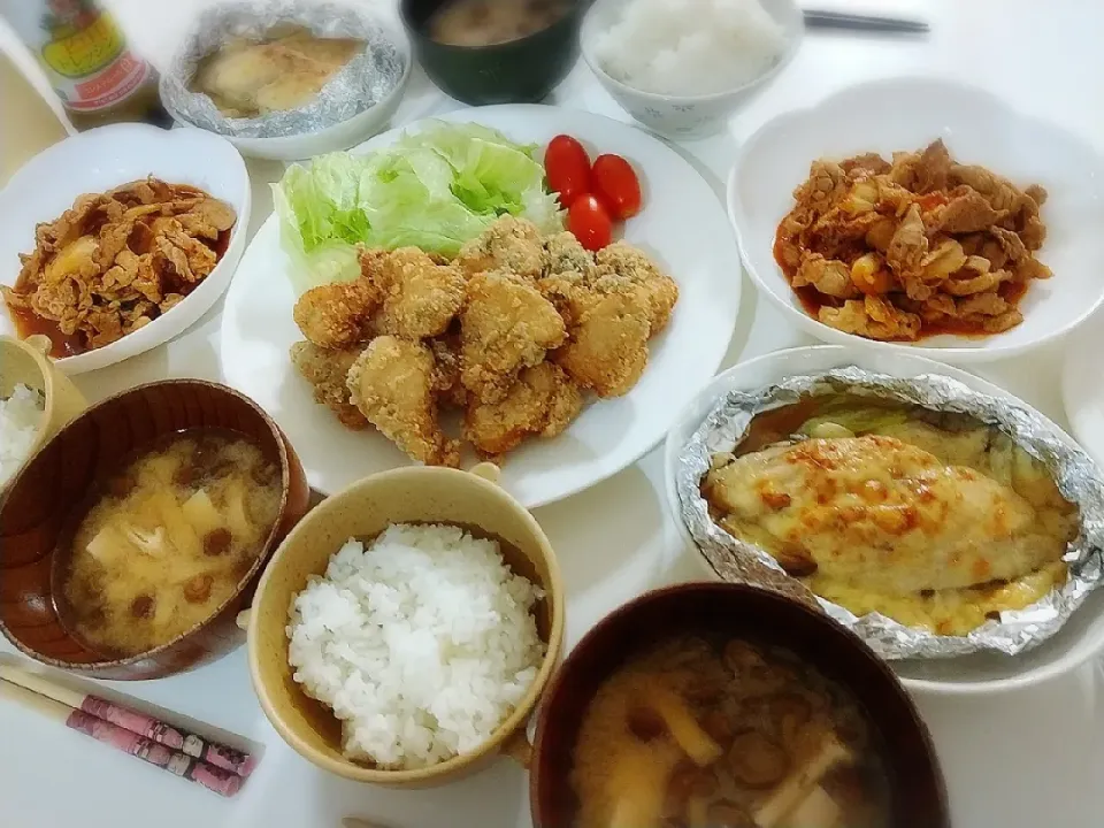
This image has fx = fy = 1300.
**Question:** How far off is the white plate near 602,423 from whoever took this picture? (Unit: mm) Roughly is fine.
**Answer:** Approximately 598 mm

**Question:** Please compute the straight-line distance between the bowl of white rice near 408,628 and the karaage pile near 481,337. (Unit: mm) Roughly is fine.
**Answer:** Approximately 152 mm

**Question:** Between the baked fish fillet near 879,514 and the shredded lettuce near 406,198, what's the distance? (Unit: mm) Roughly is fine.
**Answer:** Approximately 303 mm

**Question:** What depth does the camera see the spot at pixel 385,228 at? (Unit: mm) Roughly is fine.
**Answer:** Approximately 675 mm

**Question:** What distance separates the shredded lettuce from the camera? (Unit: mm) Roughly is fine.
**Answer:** Approximately 674 mm

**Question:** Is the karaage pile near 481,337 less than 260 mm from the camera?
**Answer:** No

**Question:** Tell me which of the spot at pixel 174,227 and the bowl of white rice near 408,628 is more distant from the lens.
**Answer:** The spot at pixel 174,227

